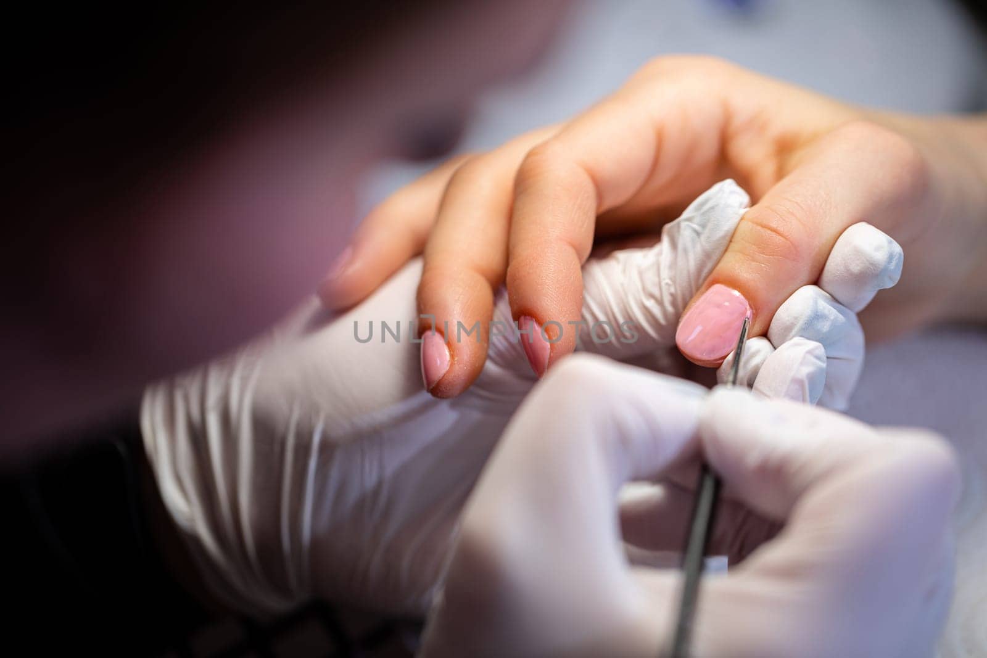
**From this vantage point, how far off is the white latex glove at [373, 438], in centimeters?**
approximately 18.0 centimeters

